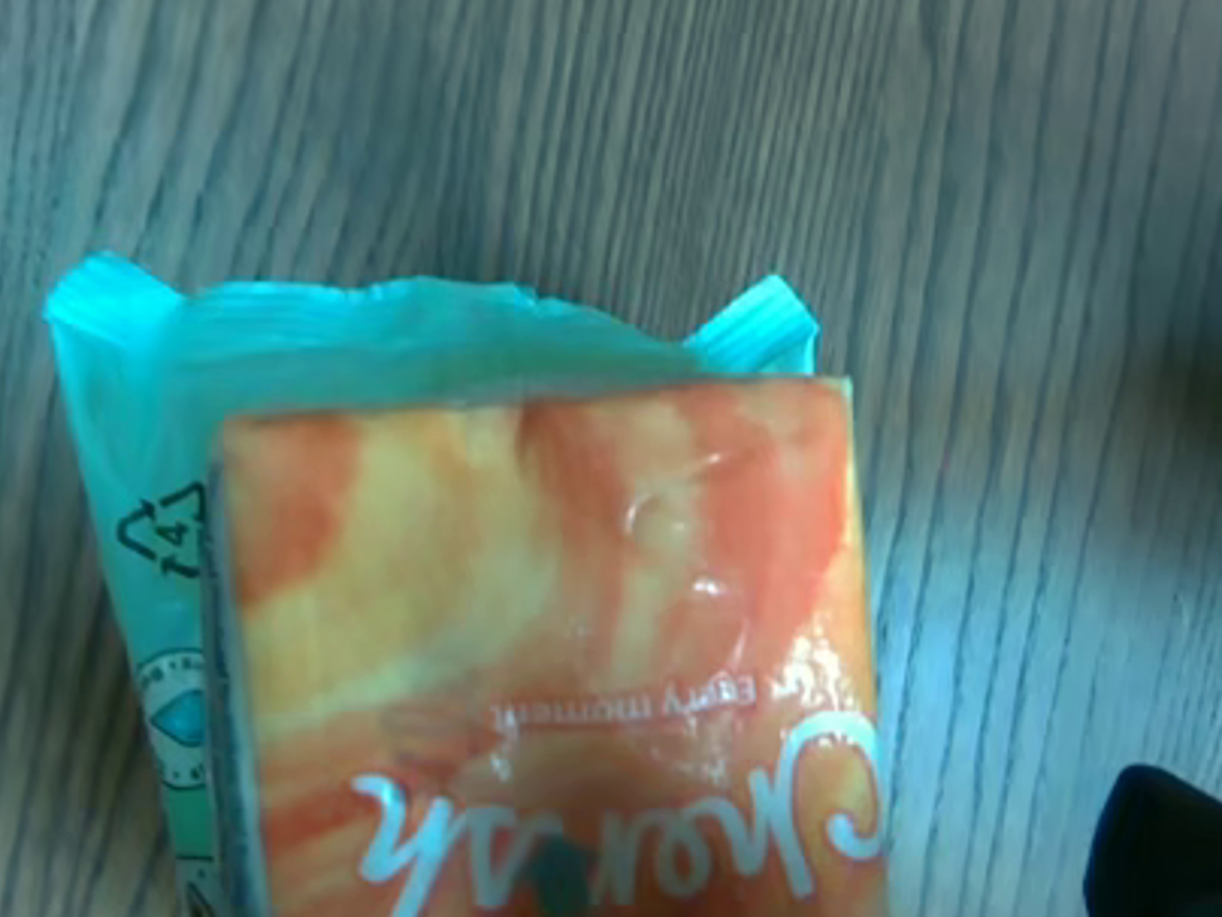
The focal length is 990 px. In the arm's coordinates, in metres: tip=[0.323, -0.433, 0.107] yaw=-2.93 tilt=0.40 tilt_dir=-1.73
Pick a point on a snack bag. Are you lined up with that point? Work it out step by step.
Snack bag: pixel (542, 673)
Spot straight below the gripper: (458, 831)
Error right in the picture ≈ 0.004 m
Error up in the picture ≈ 0.022 m
Picture right, in the arm's axes = (cos(yaw), sin(yaw)) = (cos(-2.93), sin(-2.93)) = (-0.978, -0.210)
Picture up, in the arm's axes = (-sin(yaw), cos(yaw)) = (0.210, -0.978)
Move = error right × picture right + error up × picture up = 0.004 × (-0.978, -0.210) + 0.022 × (0.210, -0.978) = (0.001, -0.022) m
New position = tip + move = (0.323, -0.433) + (0.001, -0.022) = (0.324, -0.455) m
Distance to move = √(0.001² + (-0.022)²) = 0.022 m
Lined up (within 0.02 m)? 0.022 ≥ 0.02, so no
